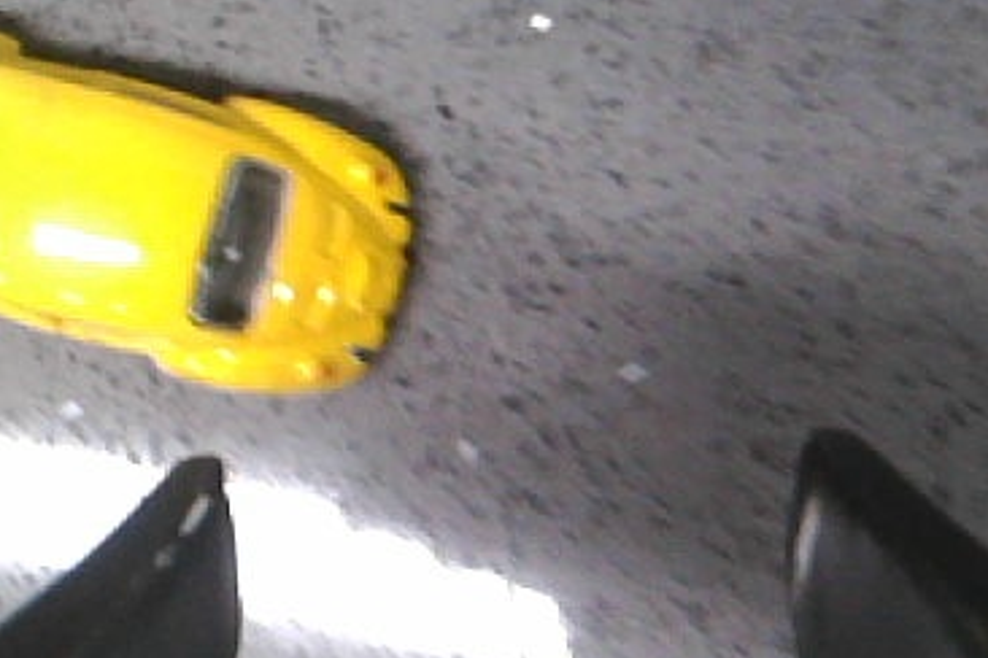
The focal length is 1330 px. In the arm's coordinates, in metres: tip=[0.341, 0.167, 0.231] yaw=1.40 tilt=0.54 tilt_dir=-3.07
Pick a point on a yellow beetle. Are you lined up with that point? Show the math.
Yellow beetle: at (220, 238)
Where the gripper would land: (629, 474)
Error right in the image ≈ -0.058 m
Error up in the image ≈ 0.038 m
Image right, in the arm's axes = (cos(yaw), sin(yaw)) = (cos(1.40), sin(1.40)) = (0.170, 0.985)
Image up, in the arm's axes = (-sin(yaw), cos(yaw)) = (-0.985, 0.170)
Move = error right × image right + error up × image up = -0.058 × (0.170, 0.985) + 0.038 × (-0.985, 0.170) = (-0.047, -0.051) m
Target = tip + move = (0.341, 0.167) + (-0.047, -0.051) = (0.294, 0.116) m
Length of the move = √((-0.047)² + (-0.051)²) = 0.069 m
Lined up (within 0.02 m)? 0.069 ≥ 0.02, so no
